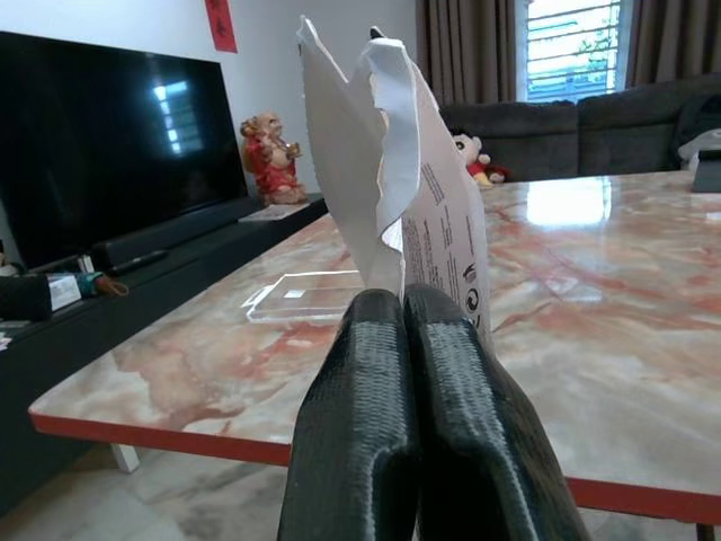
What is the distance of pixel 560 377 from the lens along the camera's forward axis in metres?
0.30

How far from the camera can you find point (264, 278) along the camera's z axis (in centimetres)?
59.3

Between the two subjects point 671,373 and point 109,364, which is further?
point 109,364

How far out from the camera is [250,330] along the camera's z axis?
438 millimetres

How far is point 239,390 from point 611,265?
38.7cm

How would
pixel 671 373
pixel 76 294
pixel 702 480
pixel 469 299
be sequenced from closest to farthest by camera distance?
pixel 469 299, pixel 702 480, pixel 671 373, pixel 76 294

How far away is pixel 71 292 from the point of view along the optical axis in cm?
109.4

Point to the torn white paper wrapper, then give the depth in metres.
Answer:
[399, 191], 0.109 metres

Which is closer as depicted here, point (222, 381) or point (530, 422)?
point (530, 422)

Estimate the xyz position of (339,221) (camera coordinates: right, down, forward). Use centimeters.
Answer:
(-0.8, -1.6, 15.9)

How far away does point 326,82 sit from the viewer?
0.443 ft

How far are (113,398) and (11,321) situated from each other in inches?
34.77

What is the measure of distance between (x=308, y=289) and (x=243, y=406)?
21.4 cm

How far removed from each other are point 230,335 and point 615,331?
0.33 m

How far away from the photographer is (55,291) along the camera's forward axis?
3.460 ft

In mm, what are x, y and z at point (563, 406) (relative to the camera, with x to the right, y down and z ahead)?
(121, 83, 274)

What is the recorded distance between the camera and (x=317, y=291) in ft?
1.68

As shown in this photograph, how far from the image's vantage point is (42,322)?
993 millimetres
